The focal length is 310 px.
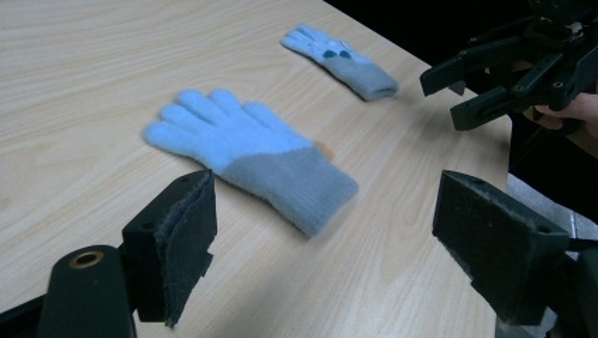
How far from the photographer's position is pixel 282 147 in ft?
0.670

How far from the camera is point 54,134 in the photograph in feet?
0.550

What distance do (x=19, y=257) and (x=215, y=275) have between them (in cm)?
8.0

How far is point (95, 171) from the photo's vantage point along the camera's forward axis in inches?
6.37

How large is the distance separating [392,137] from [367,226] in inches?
4.33

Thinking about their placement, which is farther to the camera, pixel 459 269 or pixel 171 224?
pixel 459 269

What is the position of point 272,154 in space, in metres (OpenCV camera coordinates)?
(-0.017, -0.010, 0.197)

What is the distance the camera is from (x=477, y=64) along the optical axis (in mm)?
285

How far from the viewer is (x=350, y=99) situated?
29.7cm

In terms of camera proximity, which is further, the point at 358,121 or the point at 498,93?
the point at 358,121

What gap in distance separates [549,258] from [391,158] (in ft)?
0.636

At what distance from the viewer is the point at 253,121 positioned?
0.214m

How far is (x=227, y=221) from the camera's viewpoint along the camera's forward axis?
0.168 meters

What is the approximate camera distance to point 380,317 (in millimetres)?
160

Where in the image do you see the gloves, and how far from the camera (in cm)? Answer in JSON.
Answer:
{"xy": [247, 158], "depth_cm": 18.4}

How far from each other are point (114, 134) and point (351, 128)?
6.95 inches

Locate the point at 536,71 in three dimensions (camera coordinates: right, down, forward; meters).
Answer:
(0.179, -0.074, 0.229)

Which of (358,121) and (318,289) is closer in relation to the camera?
(318,289)
